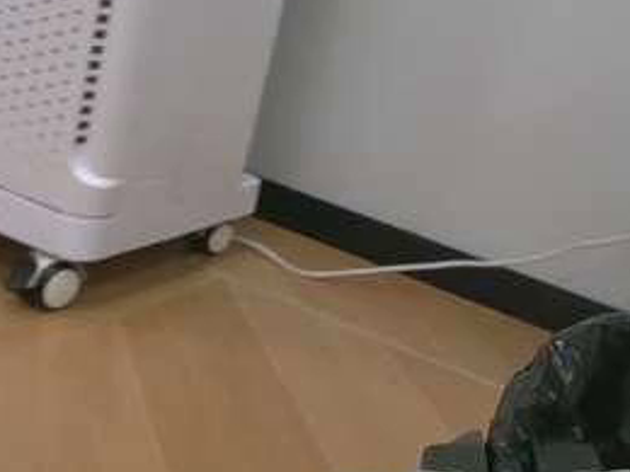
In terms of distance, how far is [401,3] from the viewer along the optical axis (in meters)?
1.243

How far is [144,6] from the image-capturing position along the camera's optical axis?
34.25 inches

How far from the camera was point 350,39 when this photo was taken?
4.210ft

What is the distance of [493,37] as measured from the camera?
1.197 metres

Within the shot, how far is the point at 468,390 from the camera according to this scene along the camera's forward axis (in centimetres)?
99.7

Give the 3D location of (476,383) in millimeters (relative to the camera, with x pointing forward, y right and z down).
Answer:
(1019, 175, 160)

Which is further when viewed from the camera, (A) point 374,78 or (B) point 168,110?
(A) point 374,78

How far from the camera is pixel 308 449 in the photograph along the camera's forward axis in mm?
817

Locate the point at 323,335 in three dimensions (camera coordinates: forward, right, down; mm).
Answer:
(1053, 12, 109)

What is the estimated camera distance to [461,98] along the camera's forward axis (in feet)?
4.030

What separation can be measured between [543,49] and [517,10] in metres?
0.059

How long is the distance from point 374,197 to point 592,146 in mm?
307

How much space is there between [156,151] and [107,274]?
18.1 centimetres

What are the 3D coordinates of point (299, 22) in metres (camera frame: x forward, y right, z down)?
(1.310, -0.017, -0.288)

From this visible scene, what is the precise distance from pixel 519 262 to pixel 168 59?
52.4cm

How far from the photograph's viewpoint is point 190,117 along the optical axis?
1.001 metres

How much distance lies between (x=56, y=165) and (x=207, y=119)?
18.4 centimetres

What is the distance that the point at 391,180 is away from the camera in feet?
4.236

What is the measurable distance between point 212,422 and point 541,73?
623 millimetres
